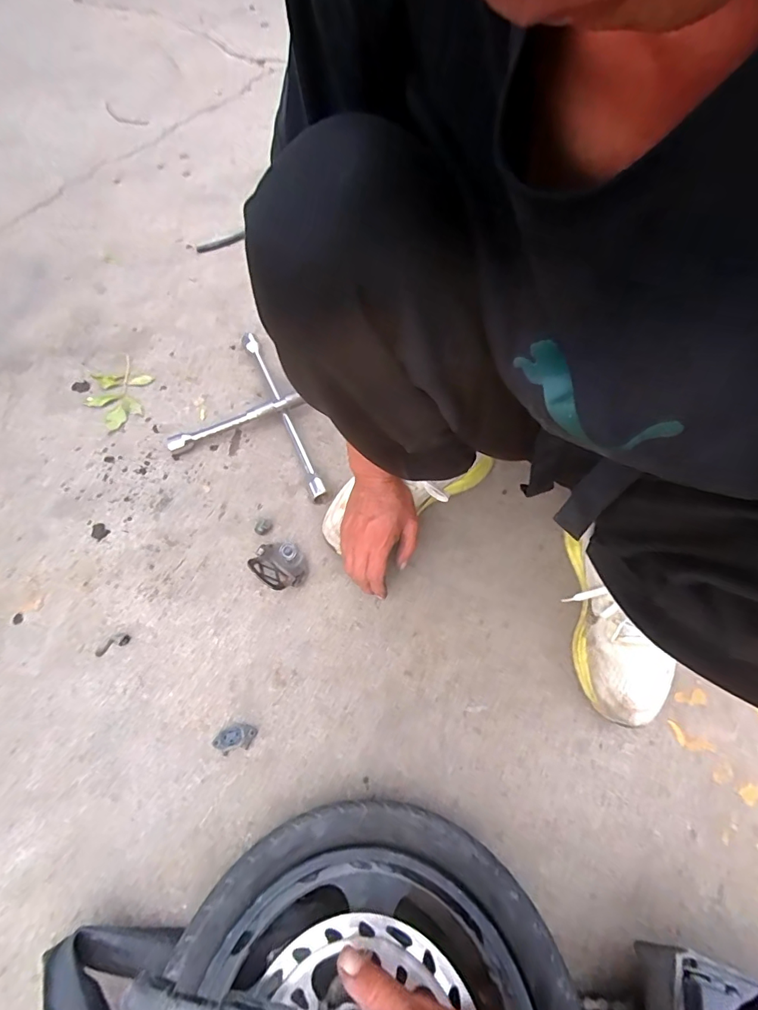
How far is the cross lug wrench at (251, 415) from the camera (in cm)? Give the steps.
Opposite edges: (247, 333), (319, 502)
Physical size parallel to the image plane ≈ 28.8 cm
Apparent size = √((319 − 247)² + (502 − 333)²) = 184 px
Focal length ≈ 460 px
Depth = focal length × physical size / apparent size = 460 × 28.8 / 184 = 72.0 cm
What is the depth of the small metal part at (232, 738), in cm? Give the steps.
Opposite edges: (211, 743), (258, 732)
Physical size parallel to the image plane ≈ 5.4 cm
Apparent size = √((258 − 211)² + (743 − 732)²) = 48 px
Depth = focal length × physical size / apparent size = 460 × 5.4 / 48 = 51.8 cm
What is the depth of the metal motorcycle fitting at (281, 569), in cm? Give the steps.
Opposite edges: (247, 565), (308, 565)
Physical size parallel to the image plane ≈ 8.0 cm
Apparent size = 308 − 247 = 61 px
Depth = focal length × physical size / apparent size = 460 × 8.0 / 61 = 60.3 cm
